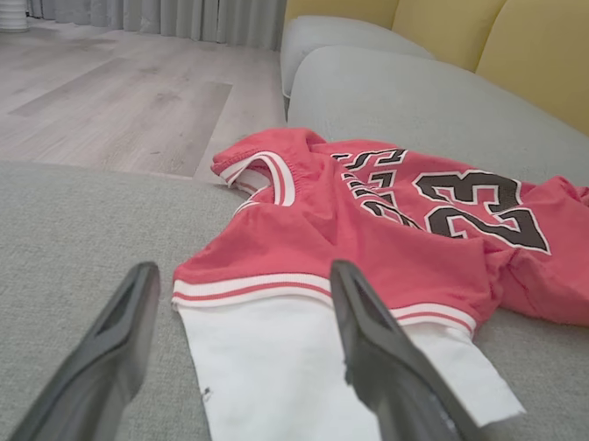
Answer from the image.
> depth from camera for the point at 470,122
Roughly 28.8in.
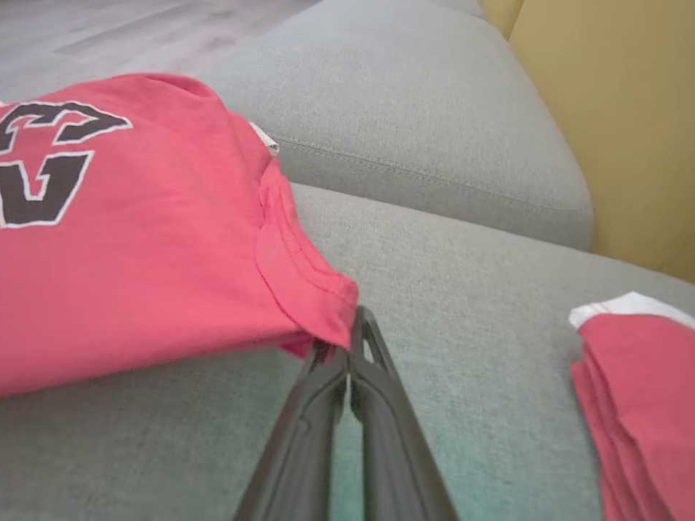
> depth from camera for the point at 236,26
Roughly 73.3in.
